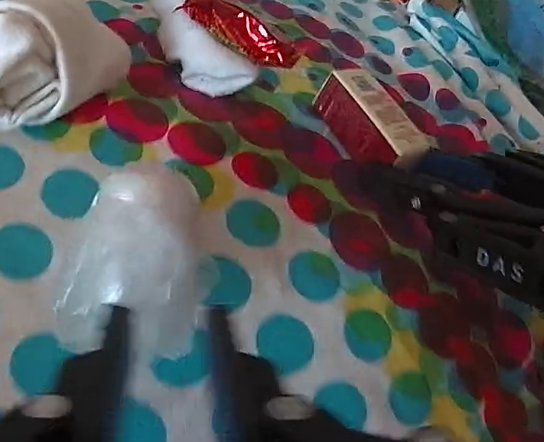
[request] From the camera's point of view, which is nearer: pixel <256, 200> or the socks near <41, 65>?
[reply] socks near <41, 65>
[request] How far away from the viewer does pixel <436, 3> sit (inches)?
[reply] 17.6
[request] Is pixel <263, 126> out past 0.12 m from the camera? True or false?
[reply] True.
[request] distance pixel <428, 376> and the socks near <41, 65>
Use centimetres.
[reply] 20.6
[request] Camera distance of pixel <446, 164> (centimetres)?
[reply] 22.9
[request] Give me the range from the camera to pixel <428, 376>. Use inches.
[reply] 7.7
